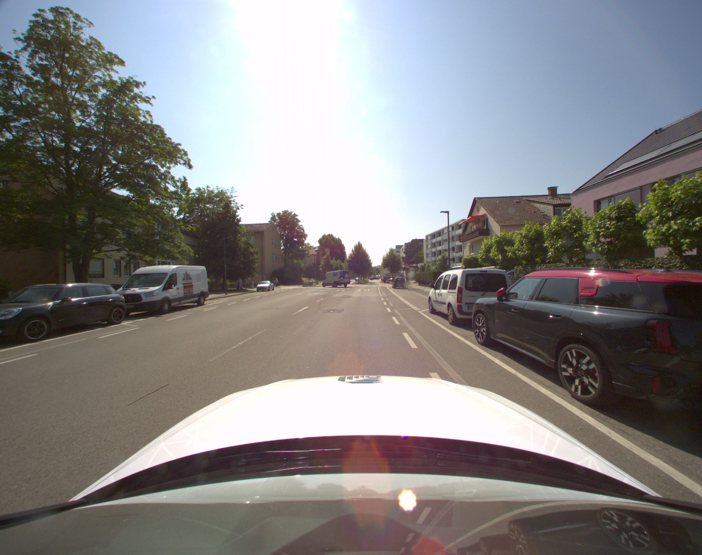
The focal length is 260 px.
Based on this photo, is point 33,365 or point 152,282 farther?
point 152,282

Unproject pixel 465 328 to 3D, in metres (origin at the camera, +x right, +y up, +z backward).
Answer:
(3.19, -1.51, -7.63)

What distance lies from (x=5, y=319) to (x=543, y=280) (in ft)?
40.2

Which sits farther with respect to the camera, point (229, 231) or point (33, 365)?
point (229, 231)

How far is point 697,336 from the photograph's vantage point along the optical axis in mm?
2426

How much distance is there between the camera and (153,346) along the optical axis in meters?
6.17

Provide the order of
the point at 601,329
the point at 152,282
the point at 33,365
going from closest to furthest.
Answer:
the point at 601,329 < the point at 33,365 < the point at 152,282

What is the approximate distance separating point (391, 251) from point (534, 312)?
58.0 m

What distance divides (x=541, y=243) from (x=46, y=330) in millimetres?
18387

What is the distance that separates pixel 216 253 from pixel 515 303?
3718 centimetres

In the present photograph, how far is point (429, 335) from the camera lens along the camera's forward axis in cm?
685

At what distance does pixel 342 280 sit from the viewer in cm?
3981

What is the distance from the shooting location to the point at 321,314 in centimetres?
1090

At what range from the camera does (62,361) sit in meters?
5.18

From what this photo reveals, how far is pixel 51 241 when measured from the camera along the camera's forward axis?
44.1 ft

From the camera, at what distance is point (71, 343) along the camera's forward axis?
6.73m

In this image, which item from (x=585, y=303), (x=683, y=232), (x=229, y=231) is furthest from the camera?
(x=229, y=231)

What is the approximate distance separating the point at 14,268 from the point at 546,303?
30.2m

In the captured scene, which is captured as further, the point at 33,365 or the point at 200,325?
the point at 200,325

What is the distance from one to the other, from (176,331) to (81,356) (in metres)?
2.49

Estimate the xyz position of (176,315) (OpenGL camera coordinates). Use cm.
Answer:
(-814, -176, -1191)

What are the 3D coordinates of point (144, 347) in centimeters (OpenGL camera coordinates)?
(-488, -163, -607)

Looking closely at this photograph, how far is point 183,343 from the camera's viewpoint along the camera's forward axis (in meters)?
6.37
